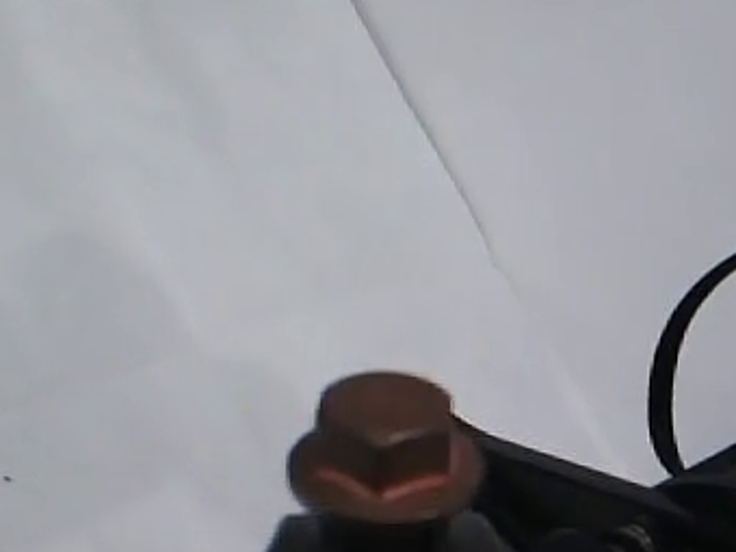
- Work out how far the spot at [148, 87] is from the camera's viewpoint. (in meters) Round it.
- Looks like 0.64 meters.
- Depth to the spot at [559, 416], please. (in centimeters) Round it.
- That's 81 centimeters.
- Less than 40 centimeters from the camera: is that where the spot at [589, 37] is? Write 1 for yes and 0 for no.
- 0
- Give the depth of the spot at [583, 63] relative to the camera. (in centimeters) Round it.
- I'd estimate 81 centimeters.
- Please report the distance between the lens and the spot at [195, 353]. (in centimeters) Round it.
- Close to 55 centimeters.
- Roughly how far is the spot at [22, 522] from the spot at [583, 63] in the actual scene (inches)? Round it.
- I get 21 inches.
